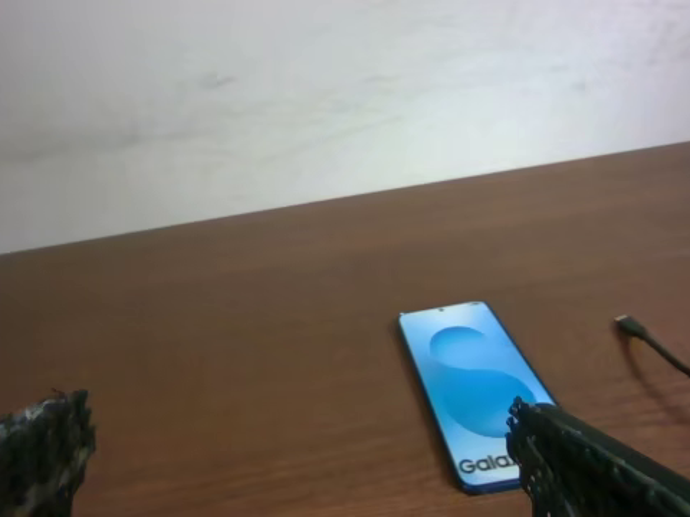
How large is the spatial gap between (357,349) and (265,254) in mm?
195

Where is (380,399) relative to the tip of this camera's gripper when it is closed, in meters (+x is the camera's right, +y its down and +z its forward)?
(0.032, 0.064, 0.229)

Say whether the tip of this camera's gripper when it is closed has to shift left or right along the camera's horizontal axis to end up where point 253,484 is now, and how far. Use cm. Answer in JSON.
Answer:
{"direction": "left", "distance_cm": 4.7}

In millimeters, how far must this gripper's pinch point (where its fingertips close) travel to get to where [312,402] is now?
242

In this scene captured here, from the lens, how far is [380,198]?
2.029ft

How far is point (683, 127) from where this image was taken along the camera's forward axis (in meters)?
0.66

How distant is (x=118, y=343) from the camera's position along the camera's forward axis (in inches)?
15.91

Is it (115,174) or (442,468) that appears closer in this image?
(442,468)

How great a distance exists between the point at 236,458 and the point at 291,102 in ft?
1.37

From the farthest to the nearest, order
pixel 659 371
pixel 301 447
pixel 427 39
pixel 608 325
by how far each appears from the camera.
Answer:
pixel 427 39 → pixel 608 325 → pixel 659 371 → pixel 301 447

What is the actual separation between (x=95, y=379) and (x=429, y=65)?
49.5 cm

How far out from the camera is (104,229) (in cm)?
60.2

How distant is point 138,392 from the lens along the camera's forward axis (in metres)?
0.35

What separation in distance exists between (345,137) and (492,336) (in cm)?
33.8

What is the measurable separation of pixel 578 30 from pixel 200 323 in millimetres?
554

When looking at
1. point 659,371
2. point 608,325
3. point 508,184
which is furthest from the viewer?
point 508,184

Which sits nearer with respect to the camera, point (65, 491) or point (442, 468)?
point (65, 491)

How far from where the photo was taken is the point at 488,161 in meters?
0.64

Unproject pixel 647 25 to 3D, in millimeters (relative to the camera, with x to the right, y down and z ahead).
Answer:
(364, -283, 588)

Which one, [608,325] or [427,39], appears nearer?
[608,325]

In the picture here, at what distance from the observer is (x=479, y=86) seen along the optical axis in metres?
0.59

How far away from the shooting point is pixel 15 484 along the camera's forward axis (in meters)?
0.07

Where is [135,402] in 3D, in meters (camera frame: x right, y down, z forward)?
(-0.159, 0.109, 0.341)

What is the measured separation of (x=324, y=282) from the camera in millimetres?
461

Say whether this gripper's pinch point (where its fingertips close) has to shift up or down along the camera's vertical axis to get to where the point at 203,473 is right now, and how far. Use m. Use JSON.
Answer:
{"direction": "down", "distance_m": 0.100}

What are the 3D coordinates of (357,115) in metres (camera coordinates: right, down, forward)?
(0.014, -0.178, 0.584)
